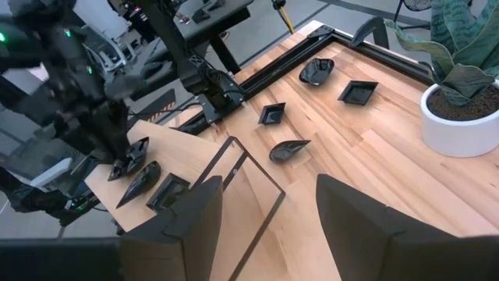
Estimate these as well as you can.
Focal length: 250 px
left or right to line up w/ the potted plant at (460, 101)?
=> Should be right.
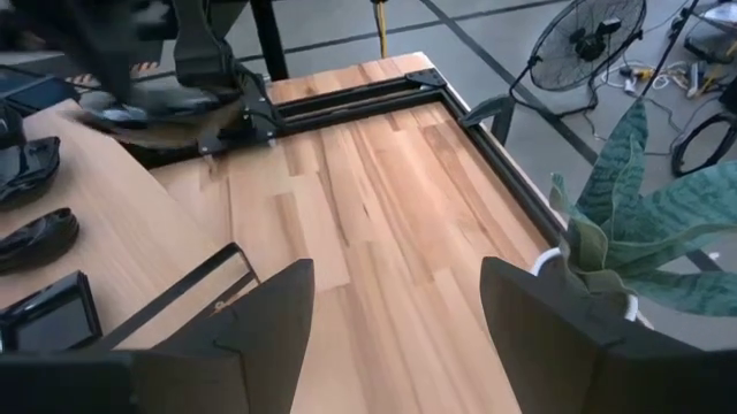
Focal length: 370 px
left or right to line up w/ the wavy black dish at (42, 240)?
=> Should be left.
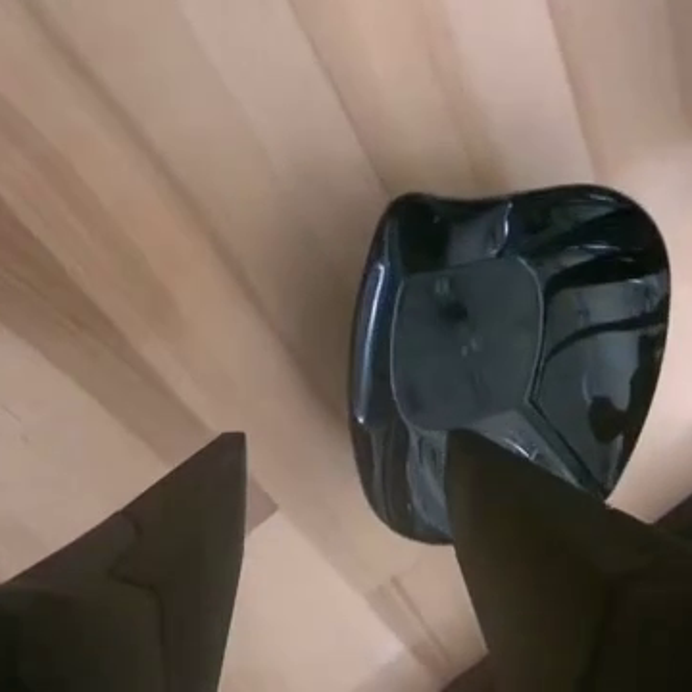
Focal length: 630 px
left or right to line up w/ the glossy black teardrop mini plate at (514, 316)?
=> Should be right.
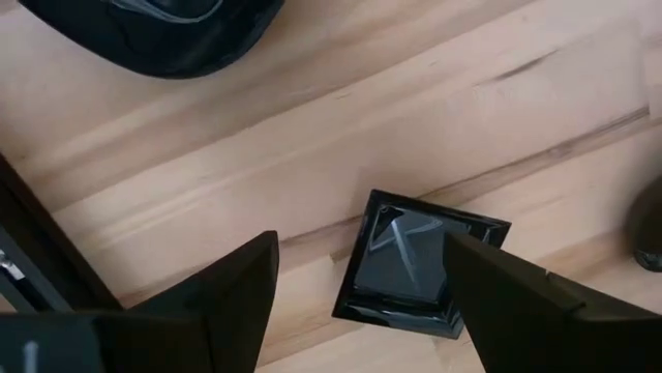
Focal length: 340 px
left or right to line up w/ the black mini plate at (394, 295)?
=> Should be right.
